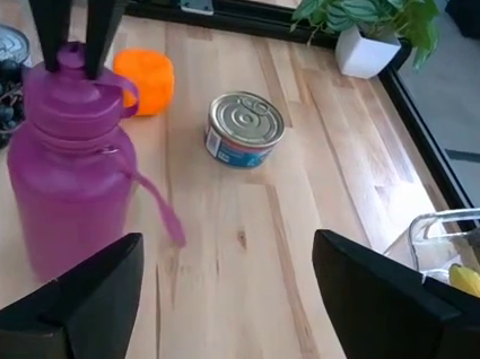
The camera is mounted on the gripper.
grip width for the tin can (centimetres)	8.1
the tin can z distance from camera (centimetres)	39.2
